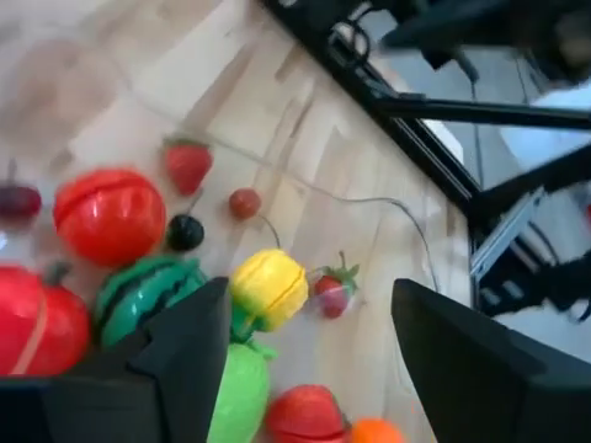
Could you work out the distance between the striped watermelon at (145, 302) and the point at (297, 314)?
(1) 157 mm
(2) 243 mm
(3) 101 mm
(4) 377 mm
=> 1
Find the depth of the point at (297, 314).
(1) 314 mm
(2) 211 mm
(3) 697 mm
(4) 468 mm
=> 1
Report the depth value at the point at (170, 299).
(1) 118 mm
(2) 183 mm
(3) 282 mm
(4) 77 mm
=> 2
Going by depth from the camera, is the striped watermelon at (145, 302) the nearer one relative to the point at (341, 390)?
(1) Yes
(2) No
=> 1
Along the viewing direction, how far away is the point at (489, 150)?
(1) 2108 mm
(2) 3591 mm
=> 2
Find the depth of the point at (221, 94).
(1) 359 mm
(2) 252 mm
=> 1
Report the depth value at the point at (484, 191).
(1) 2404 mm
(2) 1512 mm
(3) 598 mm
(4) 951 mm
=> 3
